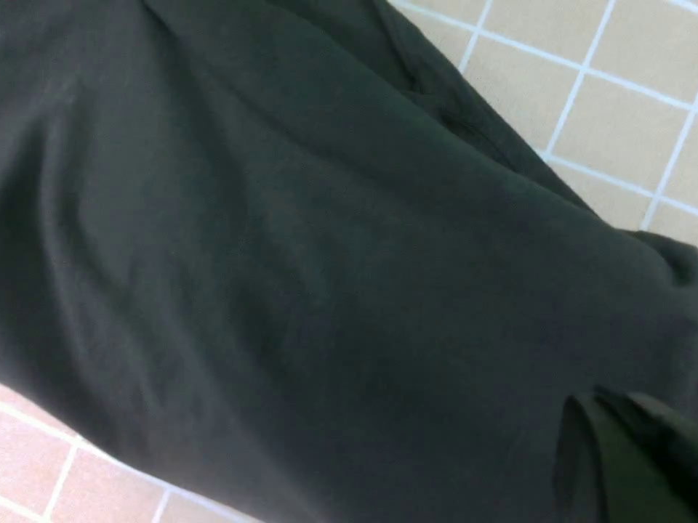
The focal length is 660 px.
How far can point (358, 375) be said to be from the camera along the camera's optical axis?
274 mm

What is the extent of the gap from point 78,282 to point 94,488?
3.63 inches

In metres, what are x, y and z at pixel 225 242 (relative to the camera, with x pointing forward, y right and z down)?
(0.291, -0.054, -0.008)

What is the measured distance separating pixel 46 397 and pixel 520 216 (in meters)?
0.22

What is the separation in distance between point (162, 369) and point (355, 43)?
0.537ft

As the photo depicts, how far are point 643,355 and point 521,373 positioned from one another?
0.154 ft

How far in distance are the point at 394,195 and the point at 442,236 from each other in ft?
0.09

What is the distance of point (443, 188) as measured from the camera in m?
0.27

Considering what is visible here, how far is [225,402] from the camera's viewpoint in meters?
0.28

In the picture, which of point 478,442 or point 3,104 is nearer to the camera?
point 478,442

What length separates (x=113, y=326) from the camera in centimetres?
29.9

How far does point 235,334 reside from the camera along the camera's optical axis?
28.4cm

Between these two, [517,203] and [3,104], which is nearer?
[517,203]

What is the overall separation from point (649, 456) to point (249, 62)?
9.43 inches

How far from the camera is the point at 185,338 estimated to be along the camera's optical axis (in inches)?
11.31

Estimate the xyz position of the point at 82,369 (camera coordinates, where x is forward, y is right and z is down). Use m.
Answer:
(0.298, -0.119, 0.048)

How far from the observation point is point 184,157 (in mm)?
300

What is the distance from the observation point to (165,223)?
0.983 ft

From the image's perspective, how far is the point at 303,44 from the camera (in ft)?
0.92

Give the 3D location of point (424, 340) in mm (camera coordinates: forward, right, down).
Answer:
(272, 31, 33)
